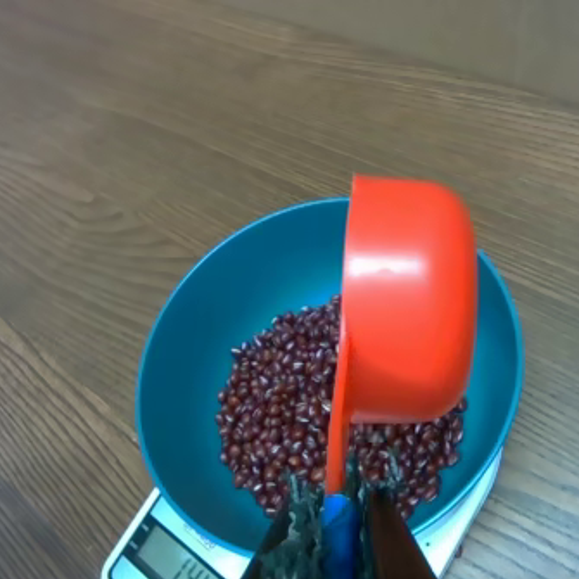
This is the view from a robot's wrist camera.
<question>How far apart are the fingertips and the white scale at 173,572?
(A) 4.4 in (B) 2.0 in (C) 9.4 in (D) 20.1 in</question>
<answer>C</answer>
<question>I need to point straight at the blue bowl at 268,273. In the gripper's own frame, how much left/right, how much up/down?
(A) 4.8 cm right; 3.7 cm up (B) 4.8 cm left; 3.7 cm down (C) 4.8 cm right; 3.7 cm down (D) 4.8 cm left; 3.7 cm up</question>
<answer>B</answer>
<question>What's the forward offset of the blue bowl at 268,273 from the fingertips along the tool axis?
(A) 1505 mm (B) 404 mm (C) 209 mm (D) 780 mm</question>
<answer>C</answer>
